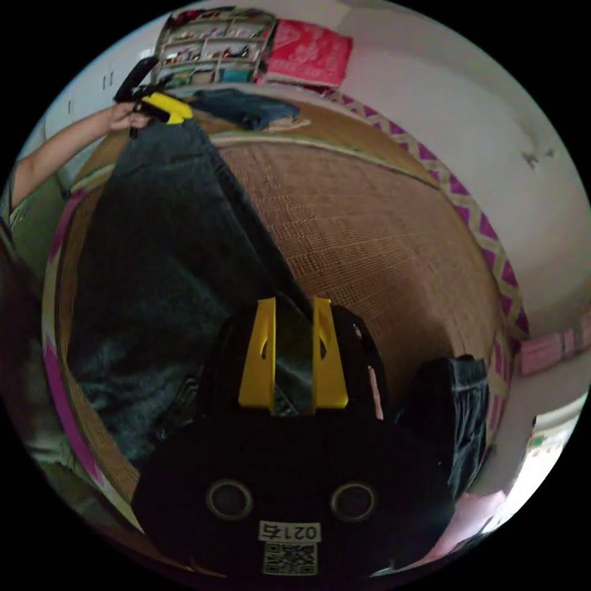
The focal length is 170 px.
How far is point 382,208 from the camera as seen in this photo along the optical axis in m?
0.416

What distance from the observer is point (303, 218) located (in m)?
0.304

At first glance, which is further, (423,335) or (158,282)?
(423,335)

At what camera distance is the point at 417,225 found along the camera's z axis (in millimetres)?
467

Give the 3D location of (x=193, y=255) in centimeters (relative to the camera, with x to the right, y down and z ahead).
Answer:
(-13.8, -6.0, 20.9)

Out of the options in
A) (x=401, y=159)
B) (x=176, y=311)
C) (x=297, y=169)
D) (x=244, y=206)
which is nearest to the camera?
(x=176, y=311)

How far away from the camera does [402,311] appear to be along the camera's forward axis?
30.6cm

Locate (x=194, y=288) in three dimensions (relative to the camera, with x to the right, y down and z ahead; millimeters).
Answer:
(-124, -13, 195)

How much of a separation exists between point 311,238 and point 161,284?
243mm

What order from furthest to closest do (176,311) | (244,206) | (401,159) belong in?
(401,159)
(244,206)
(176,311)

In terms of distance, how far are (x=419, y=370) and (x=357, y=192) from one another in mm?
452

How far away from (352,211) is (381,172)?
41.4cm

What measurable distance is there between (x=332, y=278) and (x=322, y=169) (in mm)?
339

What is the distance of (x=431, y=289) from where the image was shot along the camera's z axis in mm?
371

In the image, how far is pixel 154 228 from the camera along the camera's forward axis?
19.8 cm

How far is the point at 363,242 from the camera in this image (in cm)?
33.2

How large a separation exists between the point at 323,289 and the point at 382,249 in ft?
0.646

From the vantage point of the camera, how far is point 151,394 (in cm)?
14.2

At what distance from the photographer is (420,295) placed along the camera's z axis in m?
0.344

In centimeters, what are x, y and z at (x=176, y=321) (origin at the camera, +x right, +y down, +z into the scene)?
(-14.1, 2.6, 17.9)

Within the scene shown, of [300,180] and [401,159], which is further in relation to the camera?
[401,159]

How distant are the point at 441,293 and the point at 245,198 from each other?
538 millimetres
